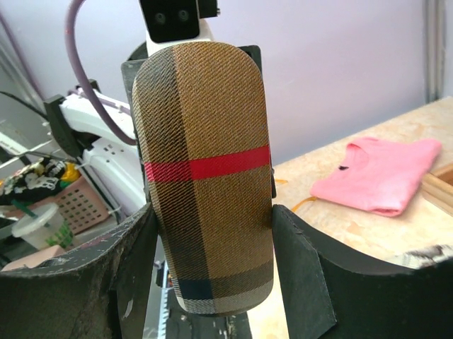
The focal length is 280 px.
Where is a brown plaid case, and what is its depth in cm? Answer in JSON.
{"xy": [200, 118], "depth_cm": 11.8}
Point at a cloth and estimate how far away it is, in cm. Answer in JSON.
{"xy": [376, 180], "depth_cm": 58.1}
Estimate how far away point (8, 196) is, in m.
0.739
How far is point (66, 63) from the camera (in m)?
0.667
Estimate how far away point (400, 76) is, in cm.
79.5
